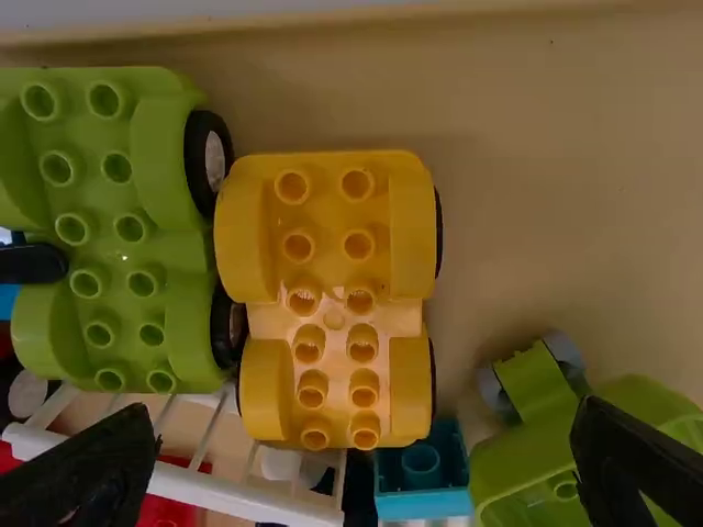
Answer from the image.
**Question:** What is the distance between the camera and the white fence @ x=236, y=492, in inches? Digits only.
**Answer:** 4.9

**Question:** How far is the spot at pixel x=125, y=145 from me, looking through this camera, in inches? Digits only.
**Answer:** 4.3

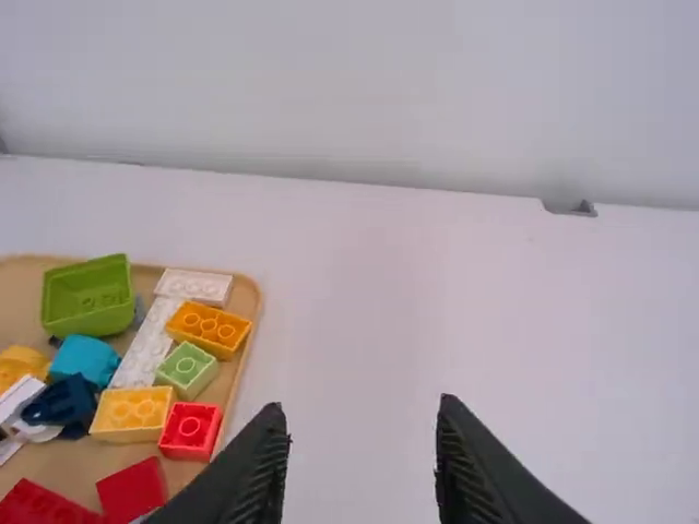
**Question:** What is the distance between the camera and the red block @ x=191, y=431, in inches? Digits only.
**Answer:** 11.4

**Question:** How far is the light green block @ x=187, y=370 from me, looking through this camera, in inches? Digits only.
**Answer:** 12.5

